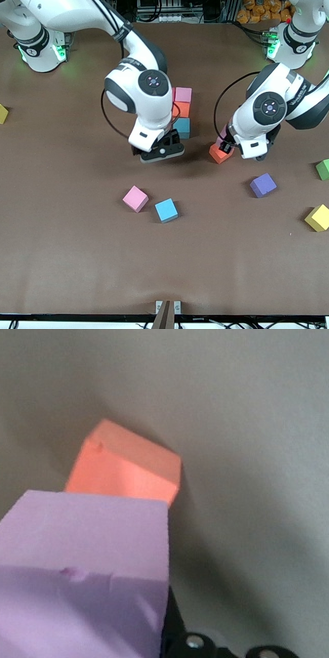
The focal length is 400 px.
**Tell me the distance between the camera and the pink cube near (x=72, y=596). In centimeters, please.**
About 11.9 centimetres

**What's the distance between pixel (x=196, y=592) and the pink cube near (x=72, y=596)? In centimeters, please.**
About 23.0 centimetres

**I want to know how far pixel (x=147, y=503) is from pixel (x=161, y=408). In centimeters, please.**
About 13.2 centimetres

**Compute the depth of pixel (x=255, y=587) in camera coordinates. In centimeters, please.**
About 33.1 centimetres

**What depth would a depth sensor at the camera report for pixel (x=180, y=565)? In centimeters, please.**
About 32.8 centimetres

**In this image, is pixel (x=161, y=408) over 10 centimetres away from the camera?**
Yes

